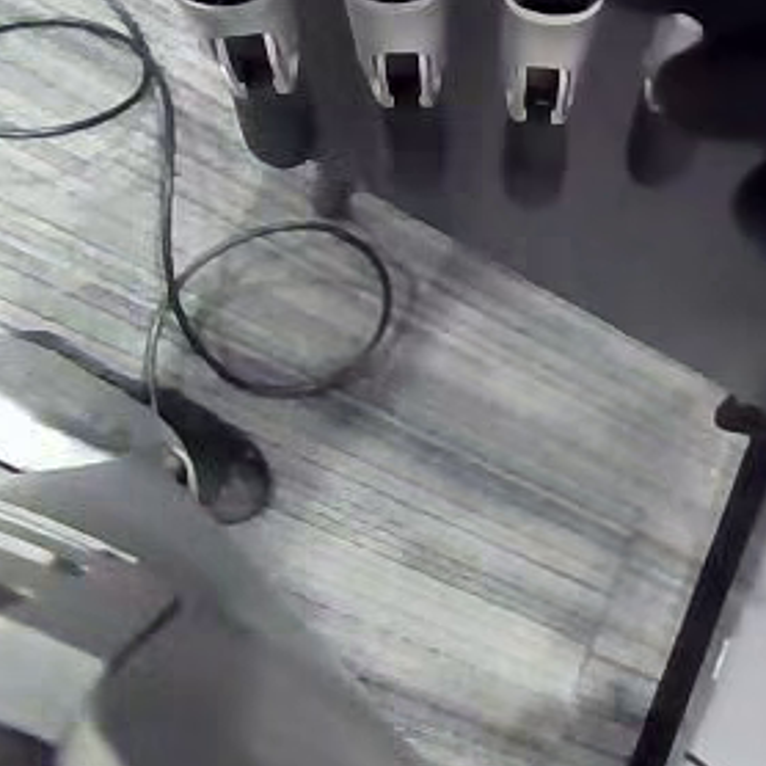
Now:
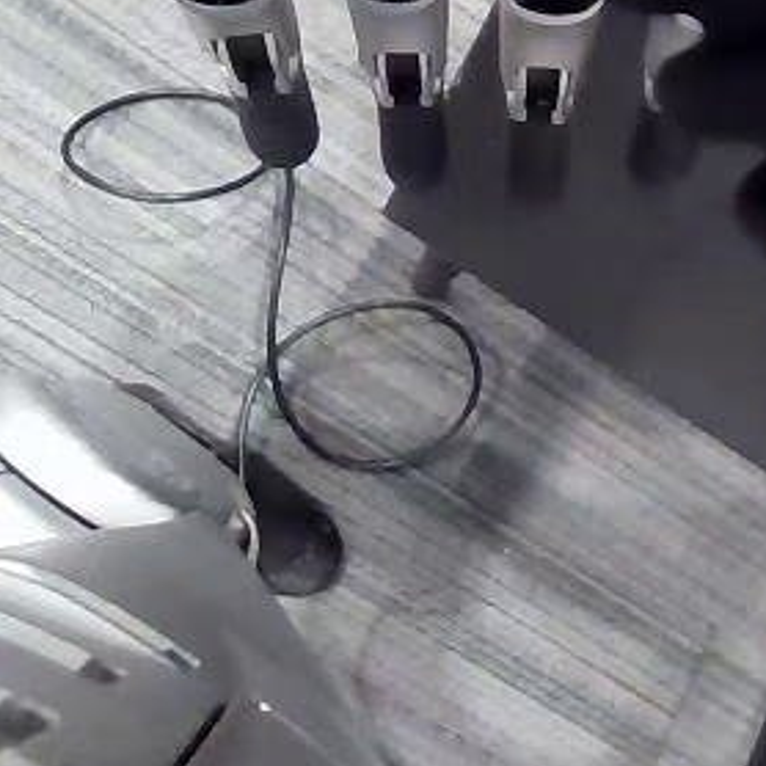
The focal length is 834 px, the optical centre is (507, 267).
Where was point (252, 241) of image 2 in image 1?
[137, 172]
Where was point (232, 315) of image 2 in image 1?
[127, 251]
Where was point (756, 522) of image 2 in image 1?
[674, 408]
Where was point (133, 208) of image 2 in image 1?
[4, 147]
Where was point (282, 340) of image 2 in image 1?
[181, 272]
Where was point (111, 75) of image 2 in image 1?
out of view
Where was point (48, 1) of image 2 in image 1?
out of view
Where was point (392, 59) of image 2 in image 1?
on the gripper
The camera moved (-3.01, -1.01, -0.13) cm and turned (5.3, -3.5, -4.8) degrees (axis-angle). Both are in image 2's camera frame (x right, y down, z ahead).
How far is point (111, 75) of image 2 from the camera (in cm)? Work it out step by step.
In image 1: out of view, so can't triangulate
Depth by eye ≈ 57.0 cm
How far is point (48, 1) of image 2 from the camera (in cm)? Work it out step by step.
In image 1: out of view, so can't triangulate
Depth by eye ≈ 56.3 cm
